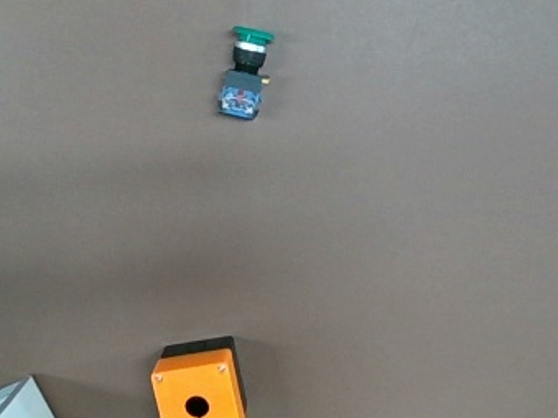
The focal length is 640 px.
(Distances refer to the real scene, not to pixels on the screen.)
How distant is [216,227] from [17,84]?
0.23 metres

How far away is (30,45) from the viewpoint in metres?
0.59

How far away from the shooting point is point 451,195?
60.4 cm

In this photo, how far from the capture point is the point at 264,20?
576 millimetres

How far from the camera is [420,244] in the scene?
0.61 meters

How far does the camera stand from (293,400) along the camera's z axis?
2.136 ft

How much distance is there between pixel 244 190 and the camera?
0.61 m

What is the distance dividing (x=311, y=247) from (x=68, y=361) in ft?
0.90

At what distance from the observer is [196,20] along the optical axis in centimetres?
57.7

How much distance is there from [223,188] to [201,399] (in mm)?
199

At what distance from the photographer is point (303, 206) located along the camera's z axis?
61.0 centimetres

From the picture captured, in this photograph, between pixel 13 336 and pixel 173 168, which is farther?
pixel 13 336

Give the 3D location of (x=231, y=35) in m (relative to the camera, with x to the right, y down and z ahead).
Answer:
(-0.043, -0.158, 0.579)

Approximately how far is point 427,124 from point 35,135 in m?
0.37

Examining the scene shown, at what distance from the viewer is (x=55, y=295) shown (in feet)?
2.08

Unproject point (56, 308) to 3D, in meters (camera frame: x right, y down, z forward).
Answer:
(-0.222, 0.100, 0.638)

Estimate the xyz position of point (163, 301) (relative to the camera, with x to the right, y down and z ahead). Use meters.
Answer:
(-0.114, 0.092, 0.633)

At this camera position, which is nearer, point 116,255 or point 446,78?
point 446,78

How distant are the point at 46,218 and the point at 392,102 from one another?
34.9 centimetres

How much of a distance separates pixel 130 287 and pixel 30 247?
106 mm

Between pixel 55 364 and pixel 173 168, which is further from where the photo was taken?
pixel 55 364
